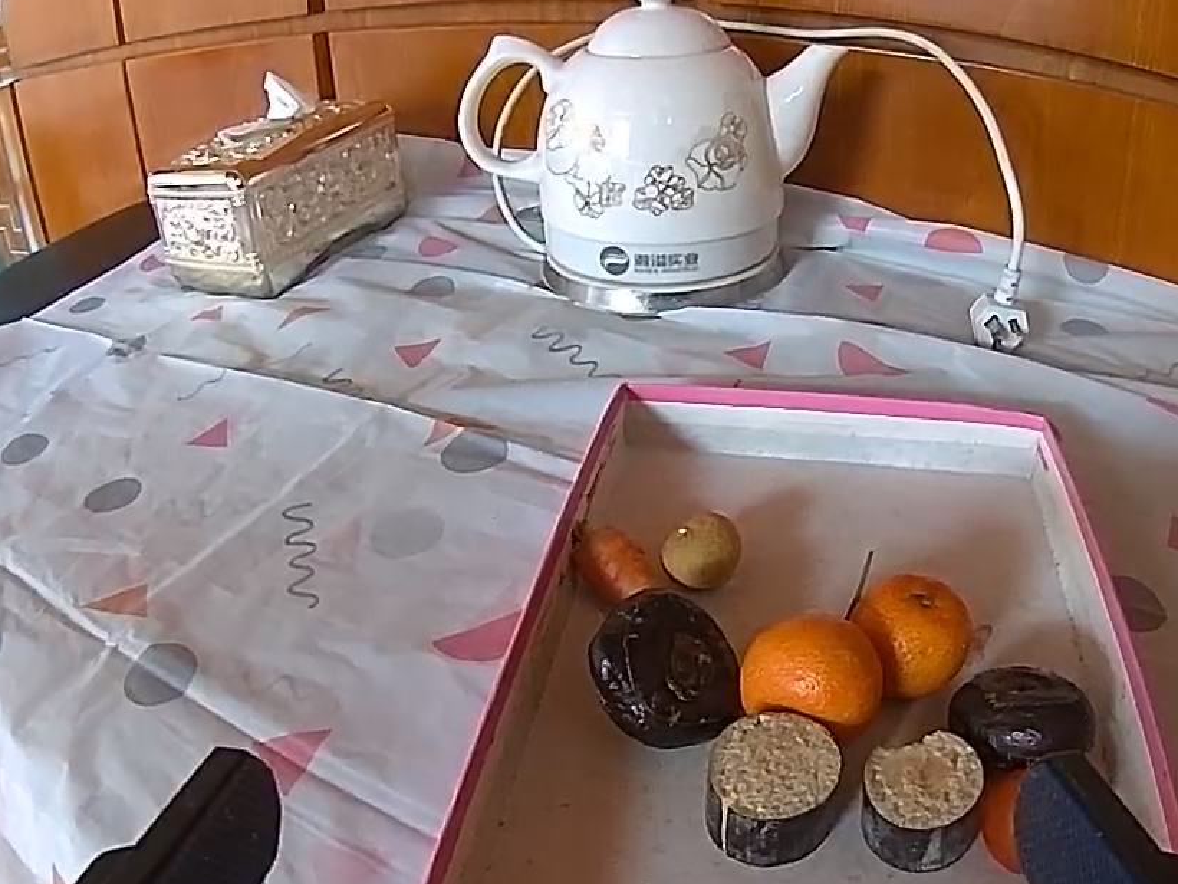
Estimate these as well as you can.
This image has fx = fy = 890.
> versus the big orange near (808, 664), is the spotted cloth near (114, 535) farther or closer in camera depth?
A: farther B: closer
A: farther
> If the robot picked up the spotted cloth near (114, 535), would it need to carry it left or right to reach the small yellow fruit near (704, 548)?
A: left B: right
B: right
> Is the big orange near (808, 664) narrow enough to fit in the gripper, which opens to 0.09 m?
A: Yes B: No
A: Yes
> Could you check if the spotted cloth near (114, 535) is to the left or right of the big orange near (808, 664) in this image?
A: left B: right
A: left
